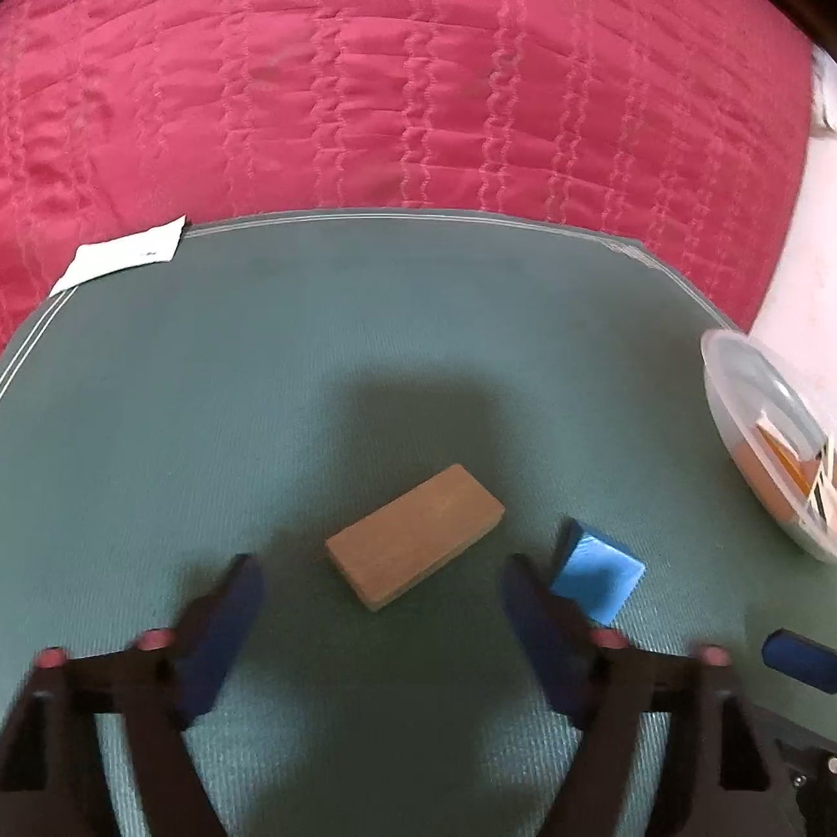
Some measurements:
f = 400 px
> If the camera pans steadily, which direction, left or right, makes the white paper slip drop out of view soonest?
right
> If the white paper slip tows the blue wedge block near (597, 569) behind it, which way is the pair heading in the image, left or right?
left
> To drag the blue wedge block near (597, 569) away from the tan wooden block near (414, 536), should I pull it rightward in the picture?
yes
